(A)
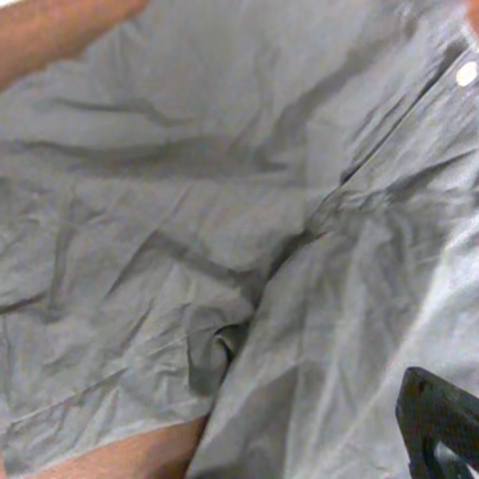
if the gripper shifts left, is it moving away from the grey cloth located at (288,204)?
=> yep
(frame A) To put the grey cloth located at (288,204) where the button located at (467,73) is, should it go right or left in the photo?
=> right
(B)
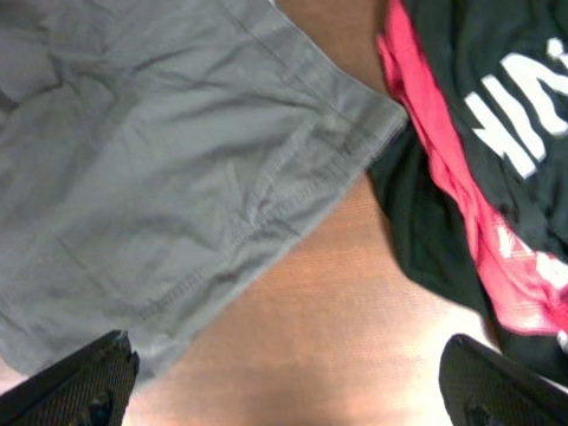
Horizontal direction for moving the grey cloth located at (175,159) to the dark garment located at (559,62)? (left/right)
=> right
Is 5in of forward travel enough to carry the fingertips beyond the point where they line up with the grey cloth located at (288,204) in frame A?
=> nope
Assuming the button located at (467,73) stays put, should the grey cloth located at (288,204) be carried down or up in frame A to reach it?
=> up
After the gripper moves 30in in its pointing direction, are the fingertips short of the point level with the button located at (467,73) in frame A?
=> nope
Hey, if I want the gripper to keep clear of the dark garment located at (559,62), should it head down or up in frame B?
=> down
